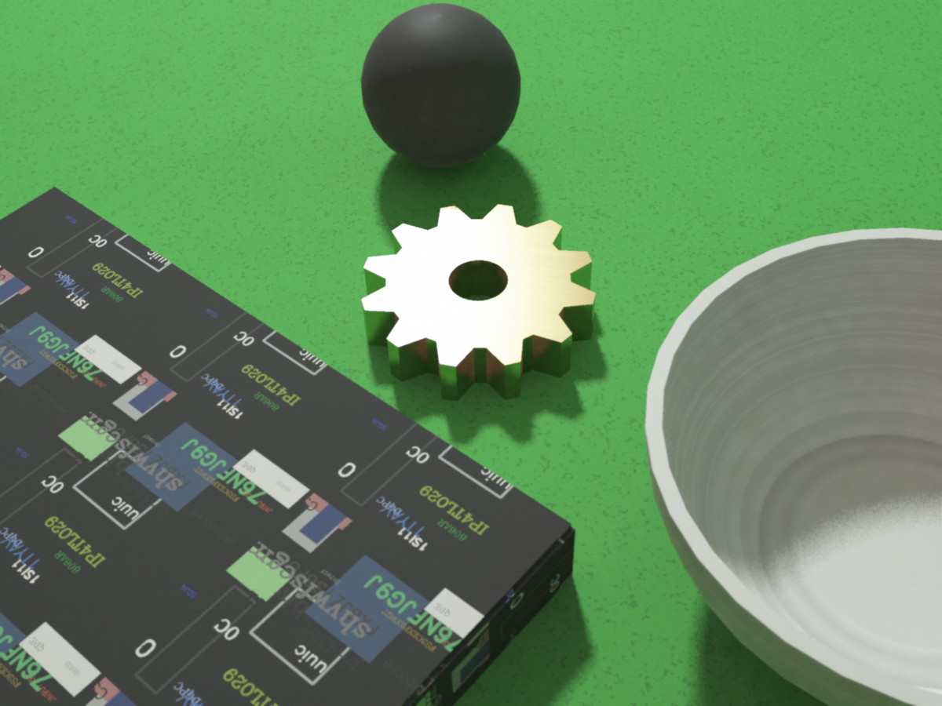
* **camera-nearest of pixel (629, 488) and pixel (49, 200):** pixel (629, 488)
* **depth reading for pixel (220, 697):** 215 mm
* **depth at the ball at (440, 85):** 309 mm
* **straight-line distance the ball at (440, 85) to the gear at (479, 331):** 69 mm
